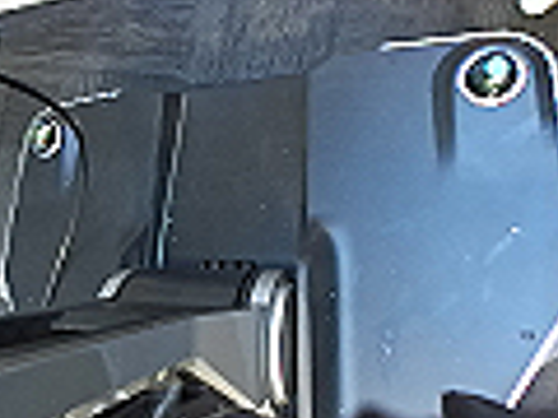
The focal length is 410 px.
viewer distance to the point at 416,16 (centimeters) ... 73.3
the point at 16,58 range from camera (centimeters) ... 92.8
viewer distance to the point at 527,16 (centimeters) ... 69.6
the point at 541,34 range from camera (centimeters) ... 68.6
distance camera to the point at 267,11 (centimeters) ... 80.1
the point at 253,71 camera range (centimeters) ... 78.9
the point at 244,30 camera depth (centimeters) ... 81.1
